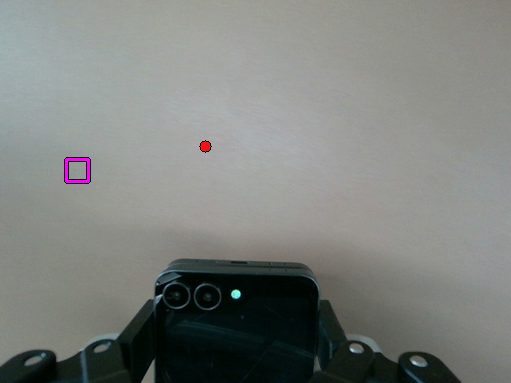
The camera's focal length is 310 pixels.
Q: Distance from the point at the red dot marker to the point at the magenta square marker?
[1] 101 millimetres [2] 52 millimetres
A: [1] 101 millimetres
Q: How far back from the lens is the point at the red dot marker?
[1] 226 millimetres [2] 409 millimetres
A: [1] 226 millimetres
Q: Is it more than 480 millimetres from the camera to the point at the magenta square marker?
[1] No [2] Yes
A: [1] No
